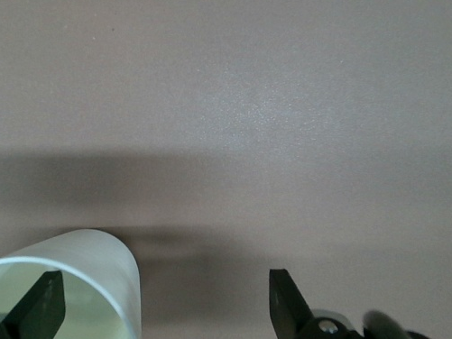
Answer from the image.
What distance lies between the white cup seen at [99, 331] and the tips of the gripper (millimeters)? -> Estimated at 65 millimetres.
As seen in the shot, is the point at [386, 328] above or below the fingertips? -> In the shot, the point at [386, 328] is below the fingertips.
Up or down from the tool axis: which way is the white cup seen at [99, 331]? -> Move down.
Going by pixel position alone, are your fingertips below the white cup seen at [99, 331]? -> No.
